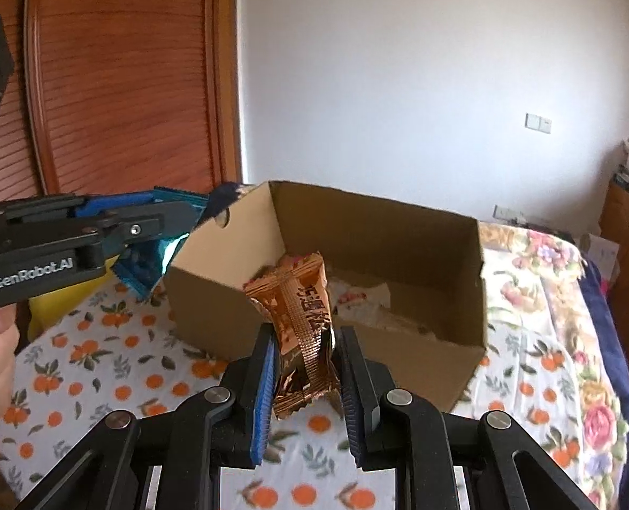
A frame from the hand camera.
Find an orange-brown snack packet. Give the pixel, then the depth in centimeters. Not visible? Then just say "None". (x=301, y=321), 11.3 centimeters
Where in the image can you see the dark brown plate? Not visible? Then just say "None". None
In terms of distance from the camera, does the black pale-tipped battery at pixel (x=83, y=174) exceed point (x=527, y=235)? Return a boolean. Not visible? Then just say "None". None
